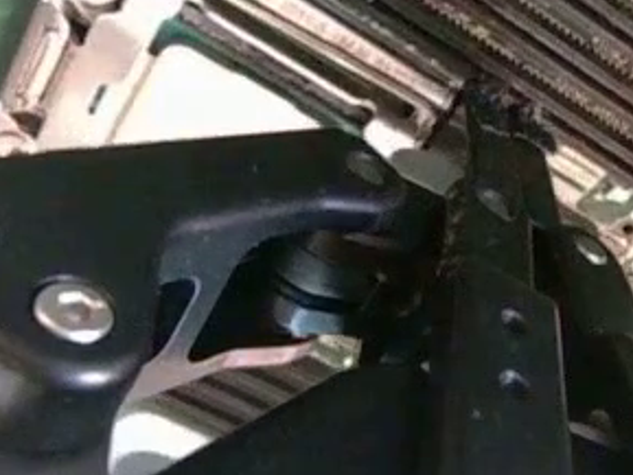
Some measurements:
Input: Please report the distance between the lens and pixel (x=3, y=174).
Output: Pixel (x=3, y=174) sits about 8.3 centimetres away.
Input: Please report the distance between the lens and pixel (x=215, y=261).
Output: Pixel (x=215, y=261) sits about 9.4 centimetres away.
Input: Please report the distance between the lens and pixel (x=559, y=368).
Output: Pixel (x=559, y=368) sits about 8.6 centimetres away.
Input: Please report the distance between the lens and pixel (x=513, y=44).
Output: Pixel (x=513, y=44) sits about 15.1 centimetres away.
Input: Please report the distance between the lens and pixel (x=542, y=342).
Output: Pixel (x=542, y=342) sits about 8.8 centimetres away.
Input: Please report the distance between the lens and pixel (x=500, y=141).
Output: Pixel (x=500, y=141) sits about 13.4 centimetres away.
